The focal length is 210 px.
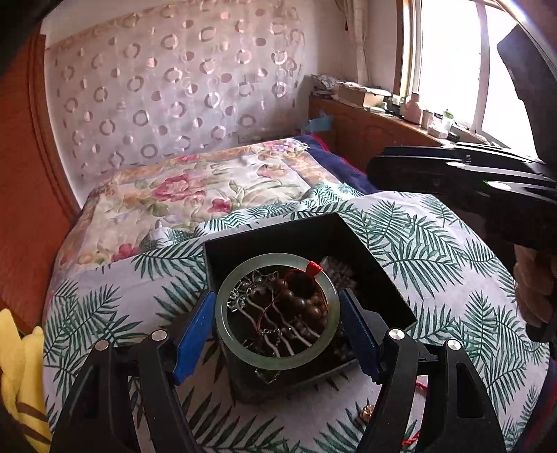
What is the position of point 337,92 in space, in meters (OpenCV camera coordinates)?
(0.528, -1.288, 1.532)

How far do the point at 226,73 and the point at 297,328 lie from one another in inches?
77.33

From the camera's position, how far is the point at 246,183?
920 millimetres

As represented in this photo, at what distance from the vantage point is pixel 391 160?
93mm

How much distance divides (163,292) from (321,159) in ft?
3.578

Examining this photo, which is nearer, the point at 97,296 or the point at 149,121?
the point at 97,296

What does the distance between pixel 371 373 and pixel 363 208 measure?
0.273 m

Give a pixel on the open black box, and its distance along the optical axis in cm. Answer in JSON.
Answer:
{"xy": [369, 258], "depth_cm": 16.2}

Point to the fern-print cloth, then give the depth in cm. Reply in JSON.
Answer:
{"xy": [435, 244], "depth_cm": 24.8}

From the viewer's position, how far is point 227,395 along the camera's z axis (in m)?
0.131

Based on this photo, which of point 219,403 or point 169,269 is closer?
point 219,403

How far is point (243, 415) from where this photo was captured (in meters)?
0.119

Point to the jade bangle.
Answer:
[277,310]

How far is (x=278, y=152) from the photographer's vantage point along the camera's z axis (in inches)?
46.22

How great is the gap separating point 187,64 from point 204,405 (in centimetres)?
199.0

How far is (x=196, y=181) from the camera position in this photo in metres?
0.945

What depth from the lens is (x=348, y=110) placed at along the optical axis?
57.04 inches

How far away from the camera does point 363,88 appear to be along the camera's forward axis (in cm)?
124.6

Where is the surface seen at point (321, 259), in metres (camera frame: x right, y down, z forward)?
(0.044, 0.022, 0.217)

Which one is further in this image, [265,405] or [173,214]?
[173,214]
